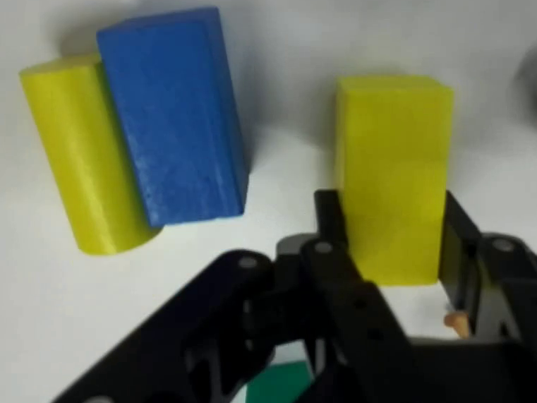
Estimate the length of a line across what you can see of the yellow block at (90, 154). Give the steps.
Actual size ≈ 2.2 cm
Edge pixels: (51, 168), (124, 143)
Size in pixels = √((124 - 51)² + (168 - 143)²) = 77 px
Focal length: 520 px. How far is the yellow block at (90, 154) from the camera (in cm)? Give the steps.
Distance = focal length · actual size / size in pixels = 520 · 2.2 / 77 = 14.9 cm
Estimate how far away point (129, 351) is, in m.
0.091
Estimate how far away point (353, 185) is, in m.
0.146
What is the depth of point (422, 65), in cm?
16.8
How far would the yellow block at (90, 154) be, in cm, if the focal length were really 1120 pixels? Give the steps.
Distance = focal length · actual size / size in pixels = 1120 · 2.2 / 77 = 32.0 cm
